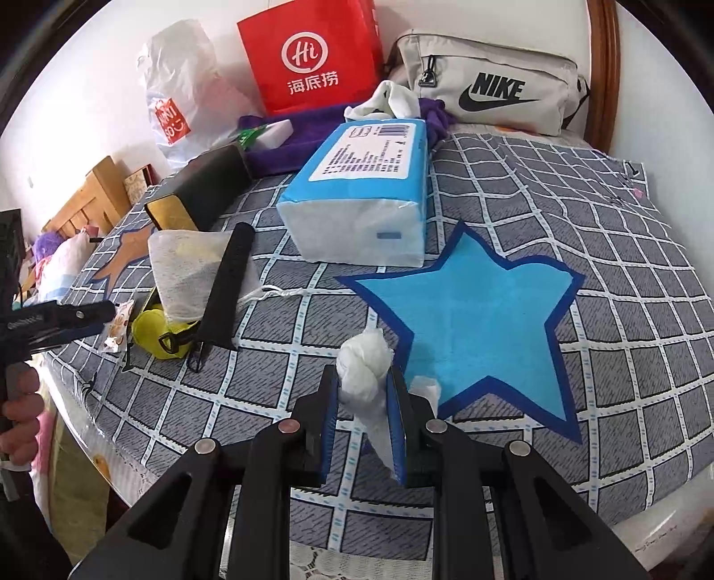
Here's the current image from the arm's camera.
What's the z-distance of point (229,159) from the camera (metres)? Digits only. 0.265
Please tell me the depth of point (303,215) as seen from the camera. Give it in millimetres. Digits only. 161
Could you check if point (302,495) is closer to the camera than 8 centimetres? No.
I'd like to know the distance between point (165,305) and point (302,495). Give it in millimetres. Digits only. 140
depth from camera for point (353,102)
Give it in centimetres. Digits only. 38.9
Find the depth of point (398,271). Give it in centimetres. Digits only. 17.9
